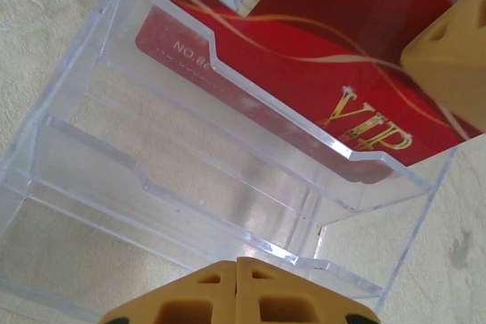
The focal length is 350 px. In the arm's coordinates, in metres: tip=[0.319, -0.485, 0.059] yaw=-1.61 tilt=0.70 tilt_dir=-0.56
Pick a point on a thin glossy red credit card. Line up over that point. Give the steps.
Thin glossy red credit card: at (313, 14)
Going straight down, the gripper lands at: (192, 252)
Error right in the image: about 0.007 m
Error up in the image: about 0.061 m
Image right, in the arm's axes = (cos(yaw), sin(yaw)) = (cos(-1.61), sin(-1.61)) = (-0.039, -0.999)
Image up, in the arm's axes = (-sin(yaw), cos(yaw)) = (0.999, -0.039)
Move = error right * image right + error up * image up = 0.007 * (-0.039, -0.999) + 0.061 * (0.999, -0.039) = (0.061, -0.009) m
New position = tip + move = (0.319, -0.485) + (0.061, -0.009) = (0.380, -0.494) m
Distance to move = sqrt(0.061^2 + (-0.009)^2) = 0.062 m
Lined up already (within 0.02 m)? 0.062 >= 0.02, so no
